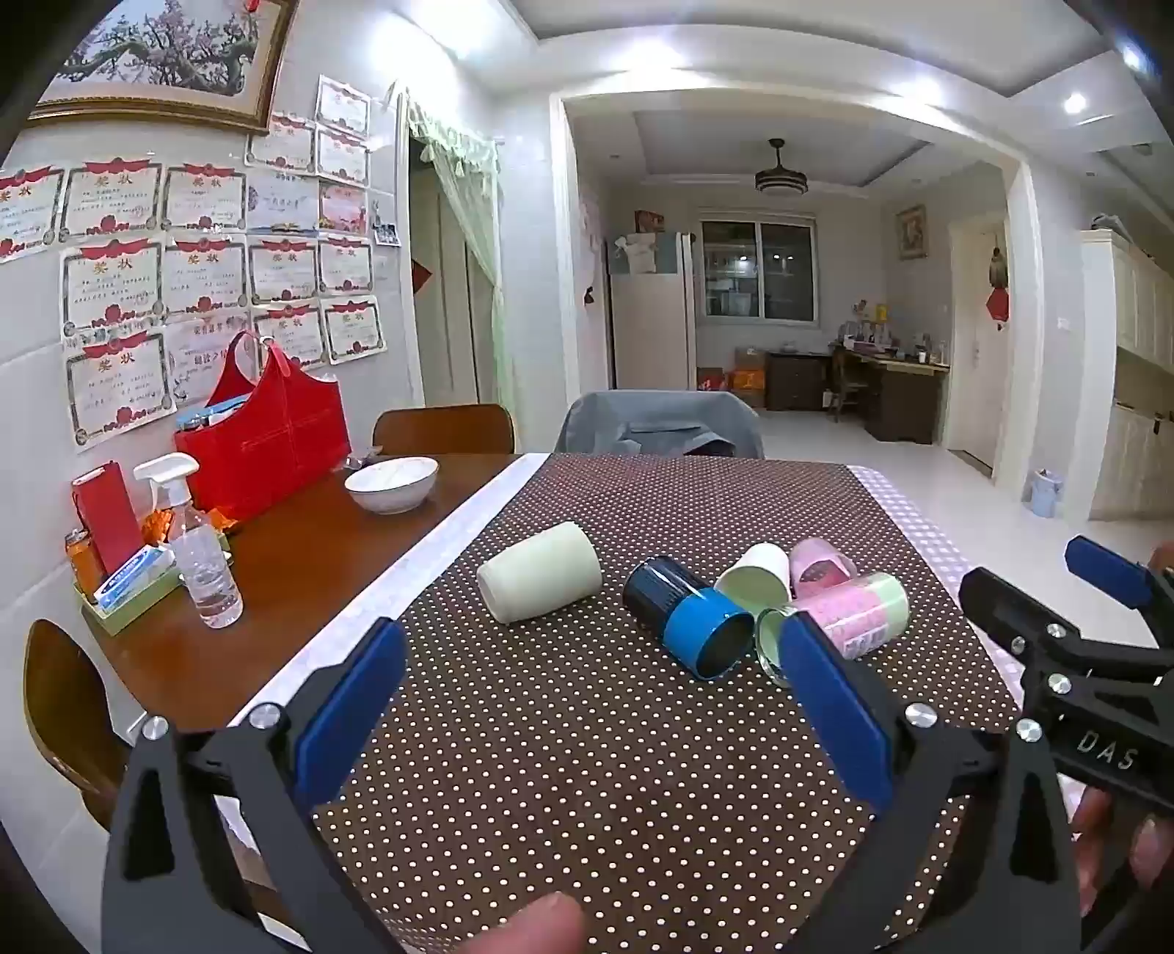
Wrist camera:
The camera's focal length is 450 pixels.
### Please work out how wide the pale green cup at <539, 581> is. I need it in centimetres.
Just about 7.3 centimetres.

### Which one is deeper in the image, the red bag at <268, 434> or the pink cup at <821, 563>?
The red bag.

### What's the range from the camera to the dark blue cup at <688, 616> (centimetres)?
Close to 32.9 centimetres.

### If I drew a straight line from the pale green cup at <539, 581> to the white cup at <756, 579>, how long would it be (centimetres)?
They're about 19.3 centimetres apart.

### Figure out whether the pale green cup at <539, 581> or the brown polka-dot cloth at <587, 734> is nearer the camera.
The brown polka-dot cloth is nearer.

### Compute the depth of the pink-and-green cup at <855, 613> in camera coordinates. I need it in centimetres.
I'd estimate 30.3 centimetres.

